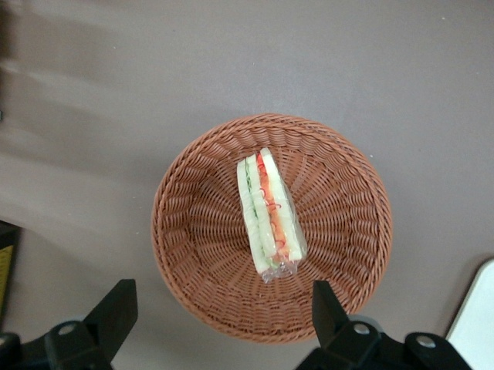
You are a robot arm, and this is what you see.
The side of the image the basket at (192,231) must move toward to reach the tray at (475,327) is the right.
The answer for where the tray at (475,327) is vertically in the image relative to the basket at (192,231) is down.
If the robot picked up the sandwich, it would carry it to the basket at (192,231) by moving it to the left in the frame.
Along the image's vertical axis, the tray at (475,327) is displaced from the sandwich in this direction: down.
